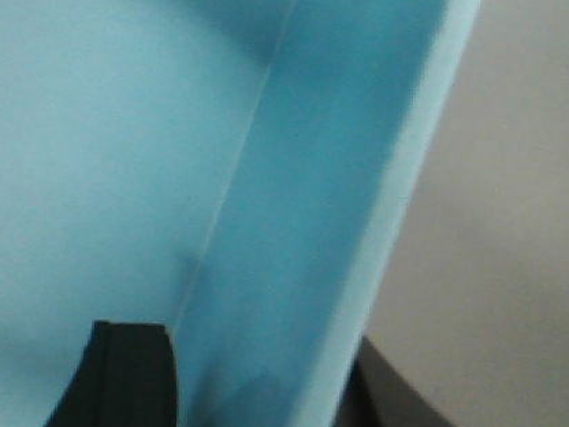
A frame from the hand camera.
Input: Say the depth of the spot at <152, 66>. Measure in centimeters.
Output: Roughly 14.9 cm from the viewpoint.
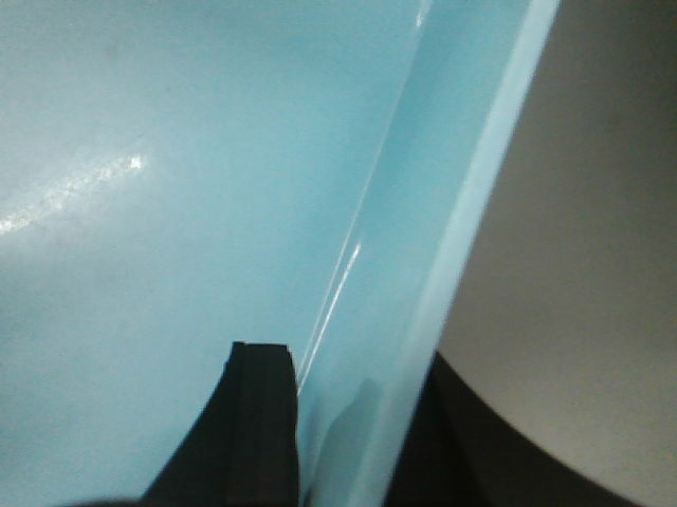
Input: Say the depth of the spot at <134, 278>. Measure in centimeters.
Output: Roughly 16.2 cm from the viewpoint.
